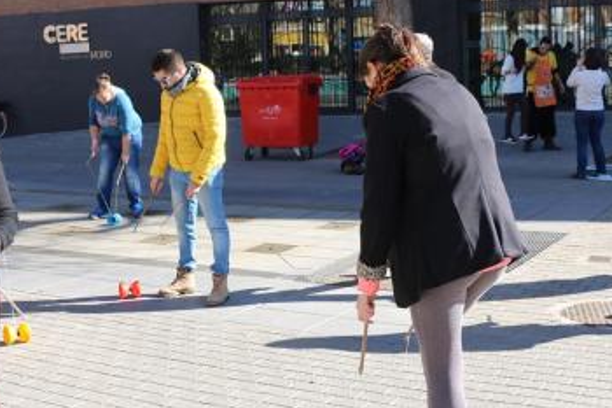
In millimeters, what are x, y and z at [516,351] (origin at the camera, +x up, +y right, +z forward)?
(-873, 1252, 5863)

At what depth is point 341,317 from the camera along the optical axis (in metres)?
6.70

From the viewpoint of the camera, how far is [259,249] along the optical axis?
921 cm

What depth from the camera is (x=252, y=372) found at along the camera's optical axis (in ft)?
18.3

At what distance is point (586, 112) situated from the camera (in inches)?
495

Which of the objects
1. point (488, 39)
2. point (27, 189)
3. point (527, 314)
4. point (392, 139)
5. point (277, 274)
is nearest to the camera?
point (392, 139)

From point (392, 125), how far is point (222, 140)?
3676 millimetres

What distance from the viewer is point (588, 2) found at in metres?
19.0

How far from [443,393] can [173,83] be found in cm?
387

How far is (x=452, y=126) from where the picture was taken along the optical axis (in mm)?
3433

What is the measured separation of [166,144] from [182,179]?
11.2 inches

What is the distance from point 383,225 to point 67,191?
1095 cm

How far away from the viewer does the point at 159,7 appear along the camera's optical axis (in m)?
21.8

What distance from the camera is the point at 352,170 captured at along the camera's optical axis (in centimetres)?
1428

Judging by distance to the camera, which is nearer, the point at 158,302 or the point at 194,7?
the point at 158,302

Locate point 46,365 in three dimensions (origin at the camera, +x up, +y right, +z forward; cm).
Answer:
(-96, -155, 581)

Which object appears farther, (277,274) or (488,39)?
(488,39)

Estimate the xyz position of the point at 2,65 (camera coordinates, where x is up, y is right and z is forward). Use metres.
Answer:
(3.44, -7.55, 23.92)

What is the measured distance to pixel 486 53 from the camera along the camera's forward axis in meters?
19.9

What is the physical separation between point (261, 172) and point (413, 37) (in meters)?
11.4

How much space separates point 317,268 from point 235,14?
557 inches

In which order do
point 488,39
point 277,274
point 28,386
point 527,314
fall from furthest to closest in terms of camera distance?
point 488,39 > point 277,274 > point 527,314 > point 28,386

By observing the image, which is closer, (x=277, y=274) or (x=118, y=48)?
(x=277, y=274)
